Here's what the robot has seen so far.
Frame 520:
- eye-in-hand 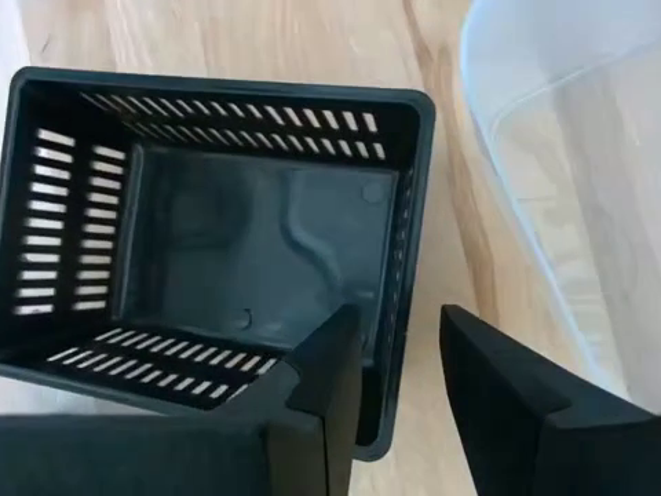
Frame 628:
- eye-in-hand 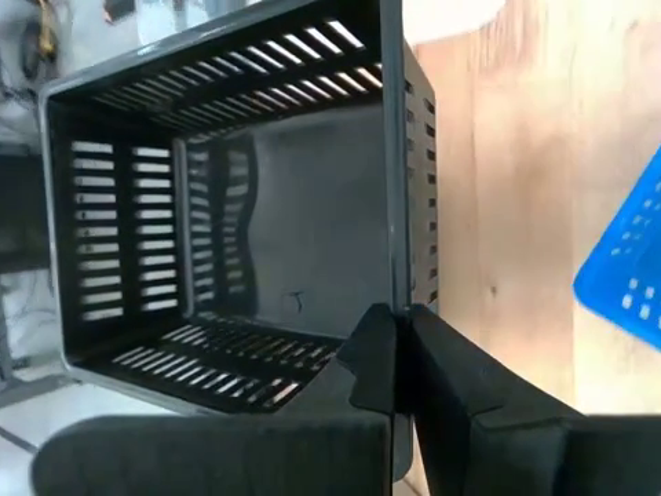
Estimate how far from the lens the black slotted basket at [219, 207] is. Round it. 23 cm.
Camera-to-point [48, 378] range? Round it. 224 cm.
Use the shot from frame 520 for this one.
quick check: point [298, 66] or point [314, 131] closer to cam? Point [314, 131].
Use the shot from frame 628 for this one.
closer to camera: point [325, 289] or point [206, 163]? Point [325, 289].
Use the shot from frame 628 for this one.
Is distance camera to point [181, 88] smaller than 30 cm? Yep.
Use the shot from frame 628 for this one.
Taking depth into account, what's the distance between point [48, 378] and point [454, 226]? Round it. 254 cm.
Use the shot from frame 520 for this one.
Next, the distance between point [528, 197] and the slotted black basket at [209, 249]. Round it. 14 cm.
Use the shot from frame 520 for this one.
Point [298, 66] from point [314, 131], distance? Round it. 6 cm.
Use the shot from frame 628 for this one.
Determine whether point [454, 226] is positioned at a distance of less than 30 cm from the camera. Yep.
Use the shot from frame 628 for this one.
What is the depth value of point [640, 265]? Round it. 19 cm.
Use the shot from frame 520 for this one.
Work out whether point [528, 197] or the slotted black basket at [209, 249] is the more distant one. The slotted black basket at [209, 249].
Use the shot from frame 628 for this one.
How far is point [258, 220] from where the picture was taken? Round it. 21 cm.
